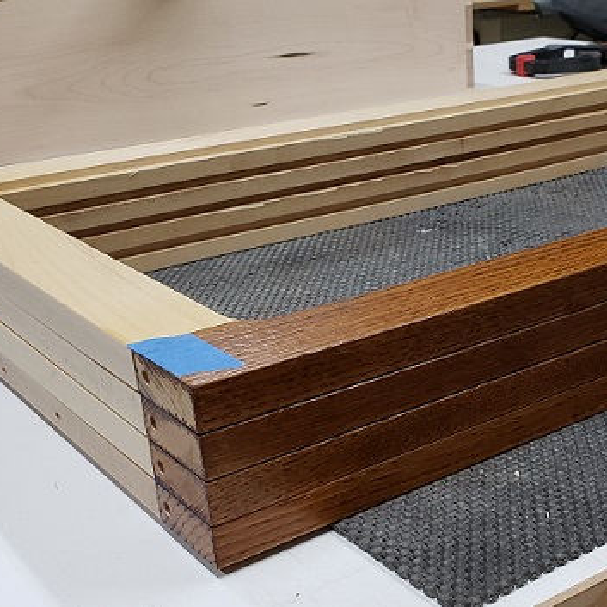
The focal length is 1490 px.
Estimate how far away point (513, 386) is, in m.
0.776
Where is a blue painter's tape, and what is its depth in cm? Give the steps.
Location: (186, 355)
Opposite edges: (128, 346), (243, 363)
Span in pixels = √((243 − 128)² + (363 − 346)²) = 116 px
True span ≈ 5.5 cm
Depth = focal length × true span ÷ span in pixels = 1490 × 5.5 ÷ 116 = 70.6 cm
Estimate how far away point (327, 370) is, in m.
0.708
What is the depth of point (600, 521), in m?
0.725
